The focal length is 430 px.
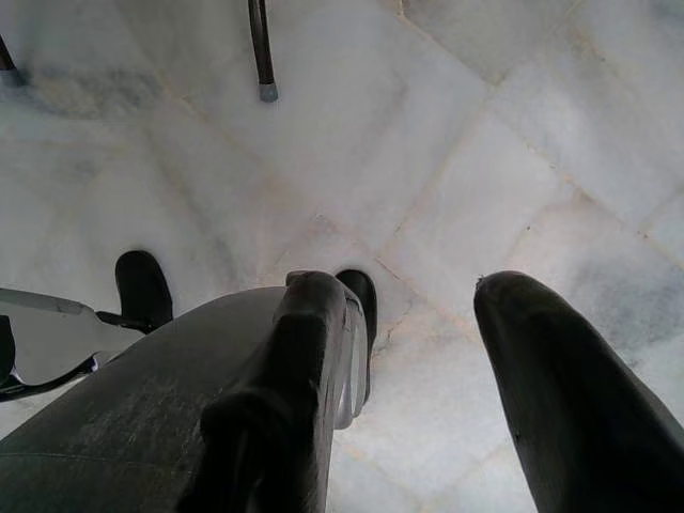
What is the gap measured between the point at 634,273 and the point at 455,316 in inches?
9.53

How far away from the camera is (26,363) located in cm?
35.8

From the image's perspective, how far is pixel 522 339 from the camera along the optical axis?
76mm

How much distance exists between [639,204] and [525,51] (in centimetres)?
25.2

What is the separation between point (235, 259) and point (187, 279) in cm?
7.7

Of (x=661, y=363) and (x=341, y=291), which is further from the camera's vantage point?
(x=661, y=363)

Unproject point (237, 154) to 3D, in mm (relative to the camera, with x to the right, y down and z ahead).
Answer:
(-146, -136, 597)

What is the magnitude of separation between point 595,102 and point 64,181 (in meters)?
0.748

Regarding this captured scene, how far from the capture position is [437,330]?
0.587 m

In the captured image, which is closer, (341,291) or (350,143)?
(341,291)

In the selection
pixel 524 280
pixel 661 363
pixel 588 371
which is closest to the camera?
pixel 588 371

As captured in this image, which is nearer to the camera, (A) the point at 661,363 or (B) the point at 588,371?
(B) the point at 588,371

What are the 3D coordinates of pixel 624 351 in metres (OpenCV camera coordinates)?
(0.378, 0.133, 0.571)

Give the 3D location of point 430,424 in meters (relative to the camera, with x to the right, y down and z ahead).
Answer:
(0.121, 0.240, 0.594)

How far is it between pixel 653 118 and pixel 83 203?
793 millimetres

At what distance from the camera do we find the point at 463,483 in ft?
1.951

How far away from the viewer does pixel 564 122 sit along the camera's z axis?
56.4cm

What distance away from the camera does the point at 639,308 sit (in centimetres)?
56.7

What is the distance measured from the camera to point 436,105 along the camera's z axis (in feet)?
1.885

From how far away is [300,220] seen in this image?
0.595m

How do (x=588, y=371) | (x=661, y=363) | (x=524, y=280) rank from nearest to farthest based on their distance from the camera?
(x=588, y=371)
(x=524, y=280)
(x=661, y=363)

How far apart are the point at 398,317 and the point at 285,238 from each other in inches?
7.47

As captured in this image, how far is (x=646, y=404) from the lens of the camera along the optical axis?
0.193 feet
